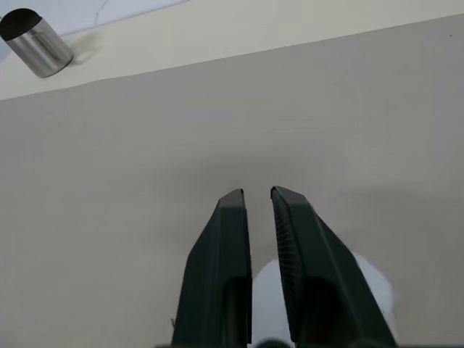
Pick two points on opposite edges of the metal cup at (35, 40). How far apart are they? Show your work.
Physical size ≈ 6.0 cm
Edges: (19, 56), (50, 27)
Size in the image = sqrt((50 - 19)^2 + (56 - 27)^2) = 42 px
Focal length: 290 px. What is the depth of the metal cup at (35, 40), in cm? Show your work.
Distance from the camera = focal length * physical size / size in the image = 290 * 6.0 / 42 = 41.4 cm
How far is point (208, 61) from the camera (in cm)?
31.6
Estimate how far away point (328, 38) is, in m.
0.275
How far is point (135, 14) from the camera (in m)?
0.456
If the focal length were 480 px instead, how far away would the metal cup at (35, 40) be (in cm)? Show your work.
Distance from the camera = focal length * physical size / size in the image = 480 * 6.0 / 42 = 68.6 cm
